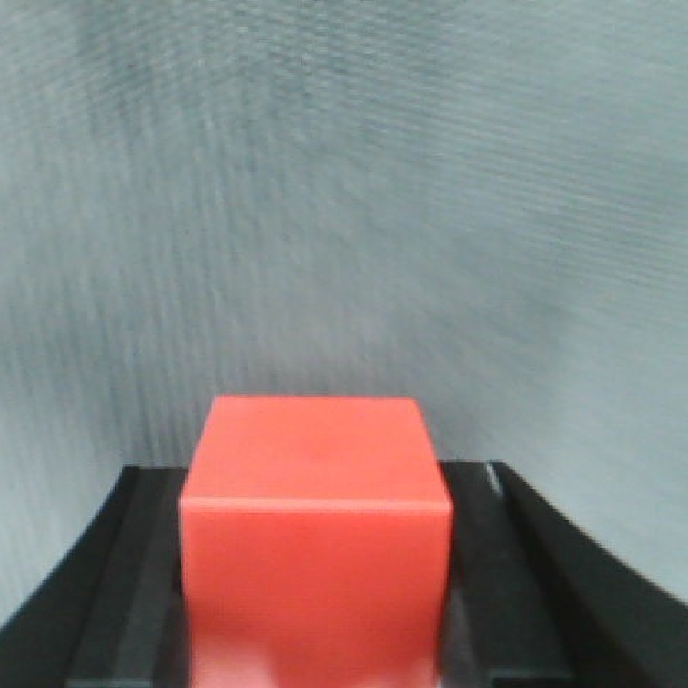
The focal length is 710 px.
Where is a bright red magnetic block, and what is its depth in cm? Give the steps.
Location: (316, 505)
Edge pixels: (182, 542), (449, 542)
Apparent size = 449 - 182 = 267 px
True size ≈ 3.3 cm
Depth = focal length × true size / apparent size = 710 × 3.3 / 267 = 8.8 cm
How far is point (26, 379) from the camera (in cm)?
13.9
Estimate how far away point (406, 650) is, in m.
0.094
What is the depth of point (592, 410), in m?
0.136
